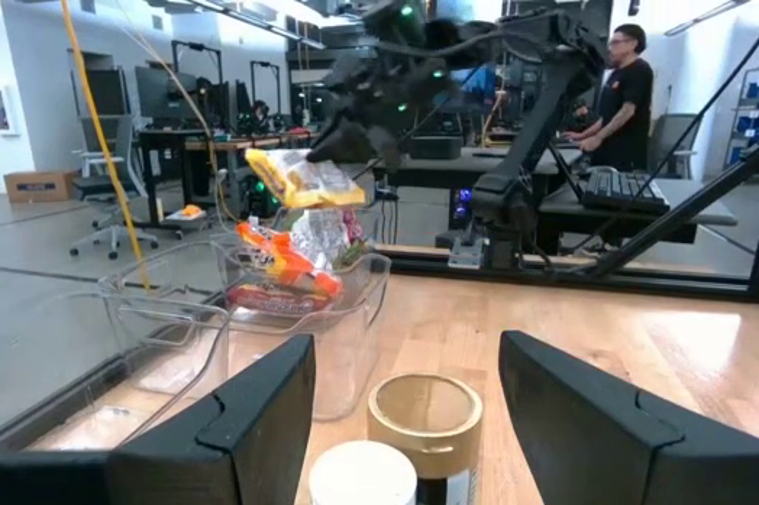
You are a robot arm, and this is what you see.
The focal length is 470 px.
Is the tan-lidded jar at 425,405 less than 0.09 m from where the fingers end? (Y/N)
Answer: N
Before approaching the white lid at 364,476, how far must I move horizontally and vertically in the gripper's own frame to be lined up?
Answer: The gripper should go 0.009 m left and 0.091 m down.
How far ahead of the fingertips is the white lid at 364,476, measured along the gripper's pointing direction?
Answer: 0.053 m forward.
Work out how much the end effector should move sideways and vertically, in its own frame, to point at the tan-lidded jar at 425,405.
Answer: Move 0.024 m right and 0.101 m down.
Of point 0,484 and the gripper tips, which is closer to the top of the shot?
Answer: The gripper tips are closer to the top edge than point 0,484.
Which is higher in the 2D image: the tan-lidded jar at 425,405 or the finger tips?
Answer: In the 2D image, the finger tips appear higher than the tan-lidded jar at 425,405.
